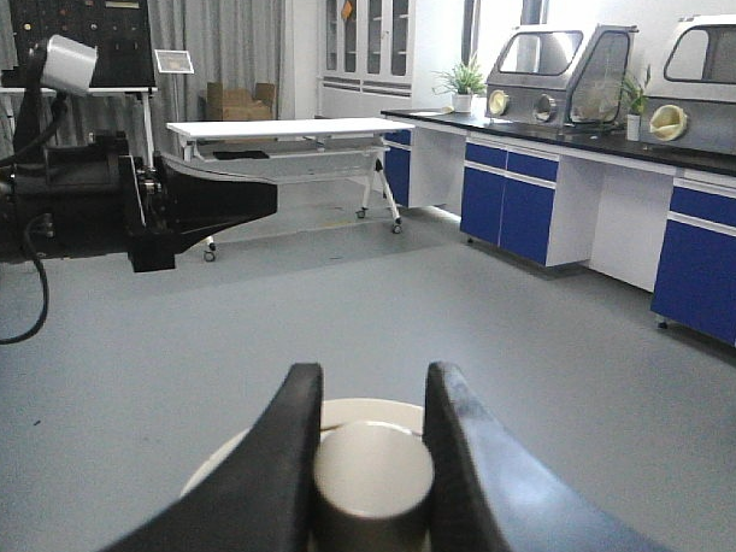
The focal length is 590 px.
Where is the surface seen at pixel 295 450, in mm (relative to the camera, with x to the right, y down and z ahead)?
(-10, 25, 85)

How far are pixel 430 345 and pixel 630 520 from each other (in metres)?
1.043

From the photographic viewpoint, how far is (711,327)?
2.413 m

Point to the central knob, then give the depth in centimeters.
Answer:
(370, 479), 10.0 centimeters

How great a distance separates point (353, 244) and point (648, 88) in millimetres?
1869

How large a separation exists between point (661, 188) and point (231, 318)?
2096mm

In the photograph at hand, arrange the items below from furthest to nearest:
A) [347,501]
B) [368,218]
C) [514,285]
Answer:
[368,218] → [514,285] → [347,501]

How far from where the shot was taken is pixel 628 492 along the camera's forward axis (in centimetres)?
165.5

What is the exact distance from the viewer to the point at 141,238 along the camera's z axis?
32.6cm

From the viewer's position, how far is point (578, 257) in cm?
321.3

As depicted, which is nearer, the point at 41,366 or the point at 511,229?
the point at 41,366

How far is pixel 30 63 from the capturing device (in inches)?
13.06

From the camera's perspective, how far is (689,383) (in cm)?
223.0

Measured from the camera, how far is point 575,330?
103.46 inches

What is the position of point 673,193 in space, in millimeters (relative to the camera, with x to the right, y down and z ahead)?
(1270, -344, 2463)

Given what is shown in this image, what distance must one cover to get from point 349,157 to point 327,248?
0.694 metres

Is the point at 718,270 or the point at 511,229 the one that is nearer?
the point at 718,270

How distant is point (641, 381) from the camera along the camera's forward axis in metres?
2.235
